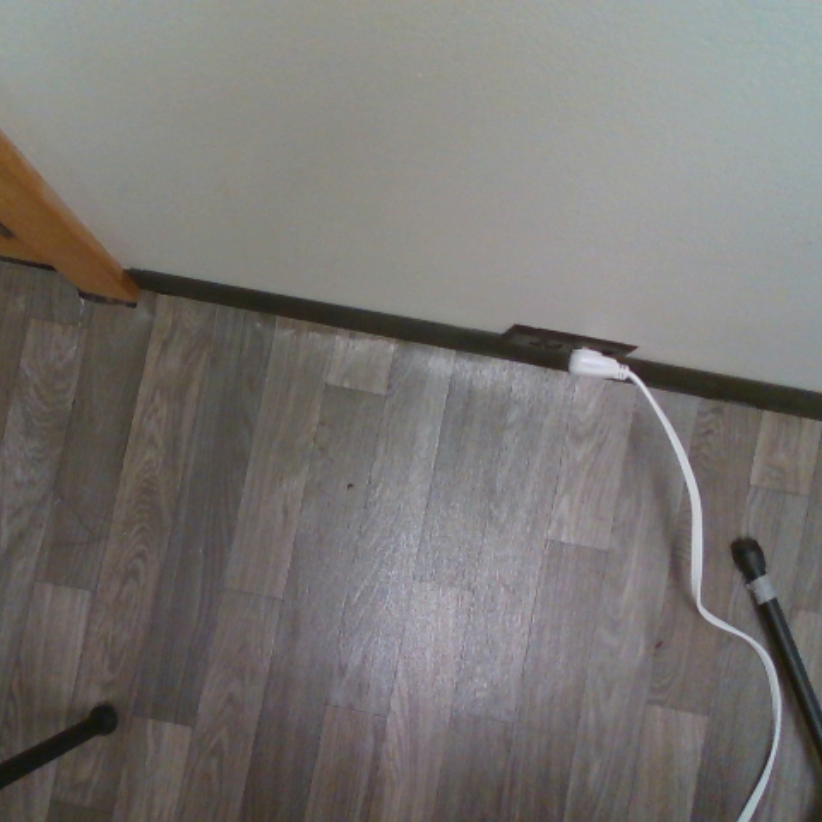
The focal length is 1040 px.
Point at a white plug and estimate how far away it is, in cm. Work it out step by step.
Position in the image: (588, 363)
Edges: (571, 360), (627, 367)
Size in the image = sqrt((627 - 571)**2 + (367 - 360)**2) = 56 px
Real size ~ 5.8 cm
Depth = focal length * real size / size in the image = 1040 * 5.8 / 56 = 107.7 cm
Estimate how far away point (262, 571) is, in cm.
112.5
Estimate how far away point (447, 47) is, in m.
0.433
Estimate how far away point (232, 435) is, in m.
1.134
